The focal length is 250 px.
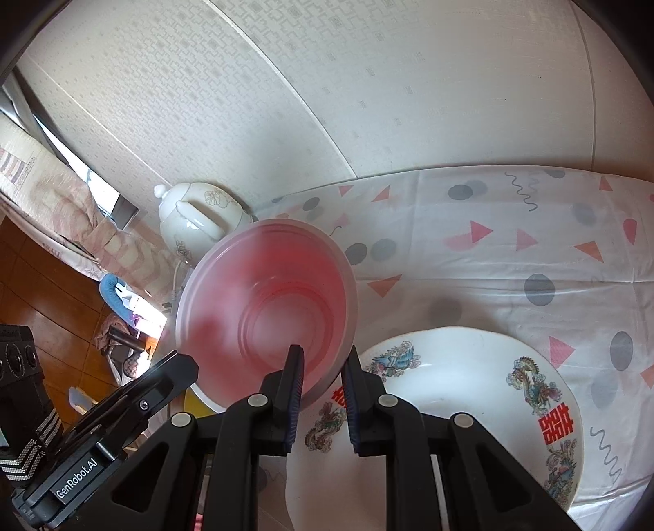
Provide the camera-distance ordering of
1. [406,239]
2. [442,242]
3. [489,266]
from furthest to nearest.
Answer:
[406,239]
[442,242]
[489,266]

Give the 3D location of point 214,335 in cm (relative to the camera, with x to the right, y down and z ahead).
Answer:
(-7.1, 3.3, 15.5)

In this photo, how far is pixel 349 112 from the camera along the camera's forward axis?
0.268 m

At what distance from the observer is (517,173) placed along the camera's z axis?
0.690 feet

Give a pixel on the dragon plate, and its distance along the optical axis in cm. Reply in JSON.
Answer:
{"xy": [470, 392], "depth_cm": 13.4}

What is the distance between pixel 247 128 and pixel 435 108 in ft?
0.890

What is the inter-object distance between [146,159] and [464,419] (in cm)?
64.5

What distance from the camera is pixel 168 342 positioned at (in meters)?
0.444

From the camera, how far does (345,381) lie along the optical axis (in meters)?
0.094

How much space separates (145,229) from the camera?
0.696 m

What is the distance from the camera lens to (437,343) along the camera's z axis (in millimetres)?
149

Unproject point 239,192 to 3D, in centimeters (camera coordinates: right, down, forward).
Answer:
(-16.8, -18.8, 46.7)

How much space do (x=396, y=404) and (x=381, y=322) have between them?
15.4cm

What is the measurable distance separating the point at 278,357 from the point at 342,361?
67 millimetres

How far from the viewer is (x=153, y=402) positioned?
0.097 meters

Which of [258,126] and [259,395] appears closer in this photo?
[259,395]

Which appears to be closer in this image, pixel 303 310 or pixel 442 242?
pixel 303 310

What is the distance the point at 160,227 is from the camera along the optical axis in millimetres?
368
